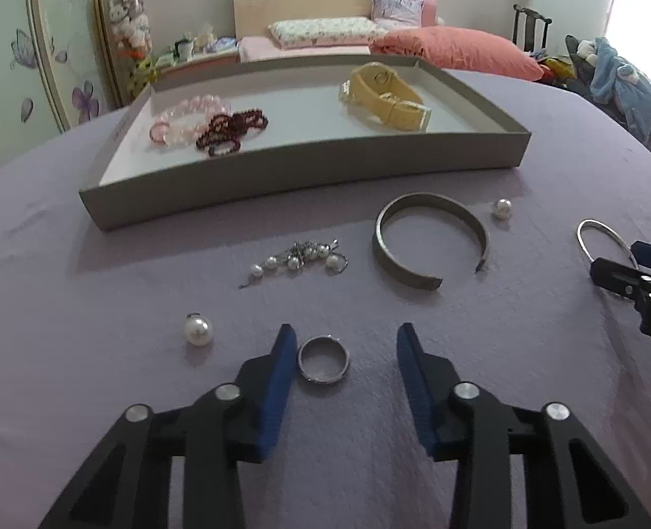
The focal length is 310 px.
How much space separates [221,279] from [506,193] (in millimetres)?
200

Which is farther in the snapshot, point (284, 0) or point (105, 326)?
point (284, 0)

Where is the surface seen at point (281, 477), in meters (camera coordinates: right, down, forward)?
(-0.018, 0.080, 0.097)

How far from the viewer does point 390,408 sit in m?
0.114

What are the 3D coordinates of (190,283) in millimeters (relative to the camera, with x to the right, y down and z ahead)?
(-70, 10, 151)

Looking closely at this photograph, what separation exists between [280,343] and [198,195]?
0.380ft

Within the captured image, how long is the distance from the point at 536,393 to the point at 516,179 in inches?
6.88

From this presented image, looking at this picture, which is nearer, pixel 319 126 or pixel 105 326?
pixel 105 326

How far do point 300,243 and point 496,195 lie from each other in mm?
145

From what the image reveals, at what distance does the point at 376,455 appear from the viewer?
0.102m

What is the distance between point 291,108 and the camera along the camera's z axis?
0.890ft

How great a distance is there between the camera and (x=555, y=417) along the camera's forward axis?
0.057m

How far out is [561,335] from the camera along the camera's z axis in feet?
0.423

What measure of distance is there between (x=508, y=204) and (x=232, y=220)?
0.174 meters

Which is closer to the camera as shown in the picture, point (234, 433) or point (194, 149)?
point (234, 433)

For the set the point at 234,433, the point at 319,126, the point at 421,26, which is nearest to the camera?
the point at 234,433

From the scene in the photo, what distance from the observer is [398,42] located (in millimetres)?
1093

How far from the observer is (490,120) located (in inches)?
9.30

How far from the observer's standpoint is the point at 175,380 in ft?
0.392

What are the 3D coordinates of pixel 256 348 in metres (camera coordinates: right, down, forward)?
(-0.030, 0.037, 0.131)

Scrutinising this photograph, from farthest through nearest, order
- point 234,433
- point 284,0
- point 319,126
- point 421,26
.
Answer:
point 421,26, point 284,0, point 319,126, point 234,433

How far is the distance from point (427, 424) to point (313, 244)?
4.35 inches

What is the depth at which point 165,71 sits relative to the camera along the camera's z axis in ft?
4.586
